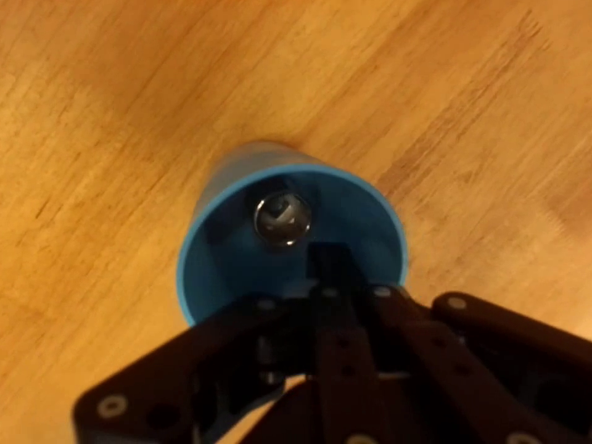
Input: Measure the width of the silver block at (283, 219) from the image.
Options: 1.4 cm | 2.7 cm
Output: 2.7 cm
Input: distance camera the silver block at (283, 219)
Options: 21.3 cm | 43.3 cm
Output: 21.3 cm
